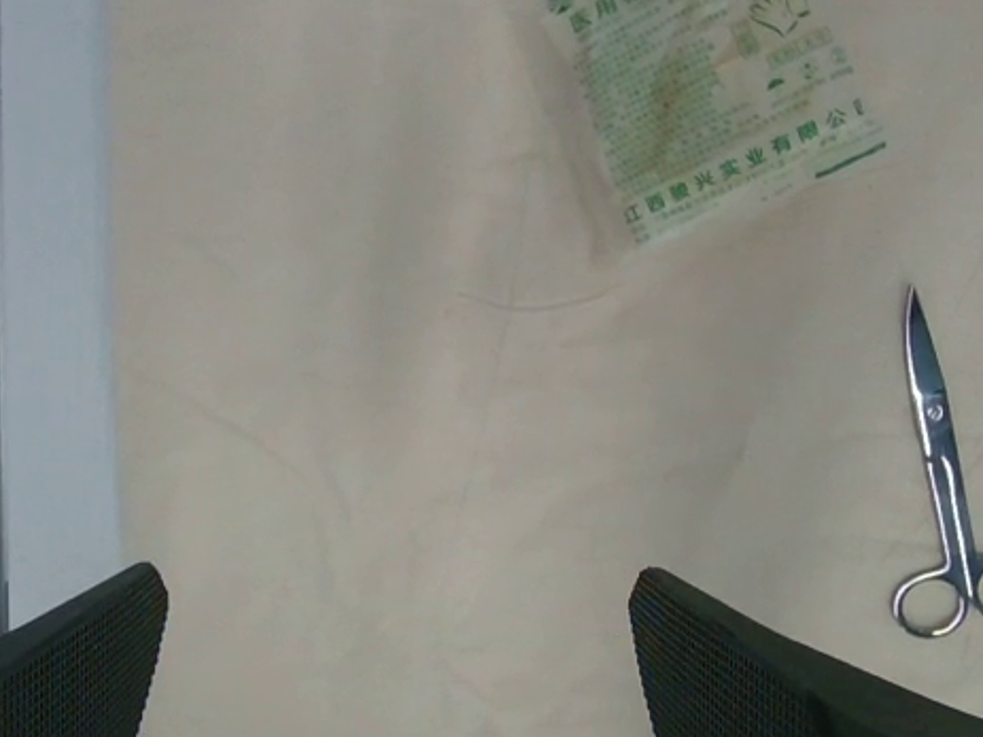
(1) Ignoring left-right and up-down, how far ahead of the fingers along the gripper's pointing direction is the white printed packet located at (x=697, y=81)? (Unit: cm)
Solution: 16.7 cm
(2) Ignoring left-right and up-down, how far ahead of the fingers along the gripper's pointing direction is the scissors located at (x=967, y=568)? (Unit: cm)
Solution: 9.1 cm
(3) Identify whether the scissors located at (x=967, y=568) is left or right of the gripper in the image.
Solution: Right
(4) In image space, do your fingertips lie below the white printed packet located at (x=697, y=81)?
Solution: Yes
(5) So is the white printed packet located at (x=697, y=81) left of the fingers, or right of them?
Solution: Right
